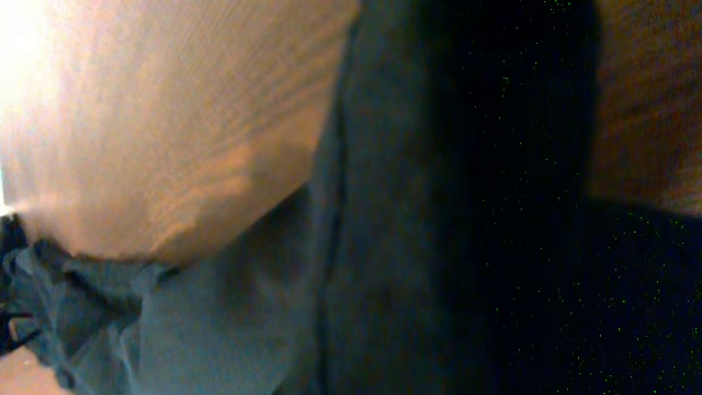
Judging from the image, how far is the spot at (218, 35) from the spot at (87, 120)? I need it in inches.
7.8 inches
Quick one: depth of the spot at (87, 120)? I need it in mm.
258 millimetres
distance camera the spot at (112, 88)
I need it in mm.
208 millimetres
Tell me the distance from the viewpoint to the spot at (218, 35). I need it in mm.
124 millimetres
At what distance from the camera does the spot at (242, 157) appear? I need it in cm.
13.0 centimetres
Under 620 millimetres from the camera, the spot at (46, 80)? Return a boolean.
true
